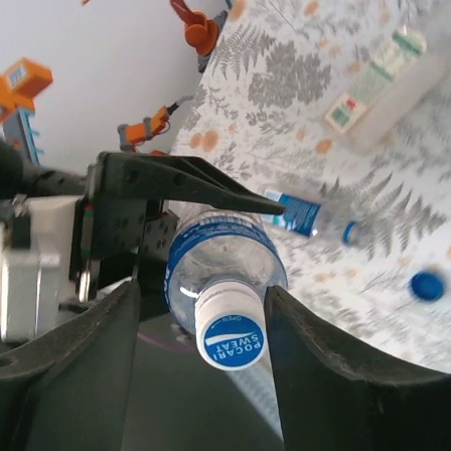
Input: Putting the blue-labelled bottle at x=222, y=266 and the blue cap at x=427, y=284 in a lunchbox without changing their sideways order in the image, on which side does the blue cap at x=427, y=284 end up: right or left?
Output: right
Input: If the camera's view of one object were obstructed by the other after lining them up, which would be doing the obstructing, the blue-labelled bottle at x=222, y=266 or the blue cap at x=427, y=284?
Output: the blue-labelled bottle
Input: If the blue-labelled bottle at x=222, y=266 and the blue cap at x=427, y=284 got mixed up and traded places, where would the blue-labelled bottle at x=222, y=266 sit relative to the blue cap at x=427, y=284 afterward, right or left?
Output: right
